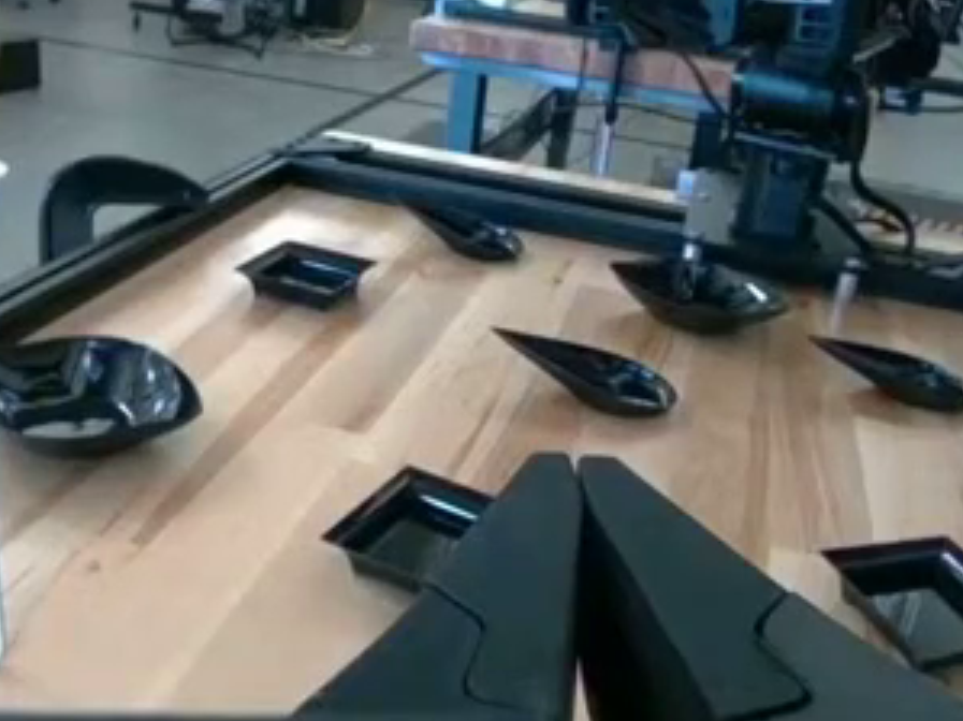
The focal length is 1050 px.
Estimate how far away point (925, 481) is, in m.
0.495
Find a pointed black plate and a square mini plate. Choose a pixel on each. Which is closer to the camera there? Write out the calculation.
Pointed black plate: pixel (610, 384), depth: about 53.1 cm
Square mini plate: pixel (304, 275), depth: about 63.3 cm
Comparison: 53.1 < 63.3
Answer: pointed black plate
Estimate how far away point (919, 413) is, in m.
0.569
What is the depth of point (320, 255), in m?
0.649
